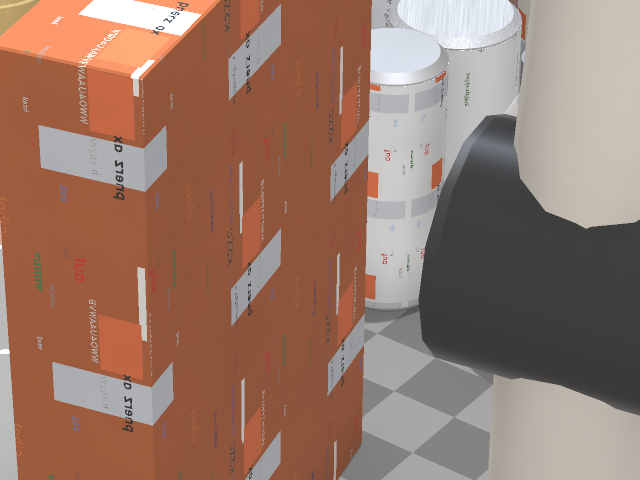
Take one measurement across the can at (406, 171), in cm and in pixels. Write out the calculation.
Real size ≈ 13.8 cm
Edges: (403, 309), (410, 30)
Size in the image = √((410 - 403)² + (309 - 30)²) = 279 px
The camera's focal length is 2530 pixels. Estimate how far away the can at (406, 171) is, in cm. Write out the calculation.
Depth = focal length · real size / size in the image = 2530 · 13.8 / 279 = 125.1 cm
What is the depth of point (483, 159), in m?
0.91
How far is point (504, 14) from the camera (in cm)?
124.9
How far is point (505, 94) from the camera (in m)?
1.25
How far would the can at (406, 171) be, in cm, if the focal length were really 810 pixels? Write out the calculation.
Depth = focal length · real size / size in the image = 810 · 13.8 / 279 = 40.1 cm
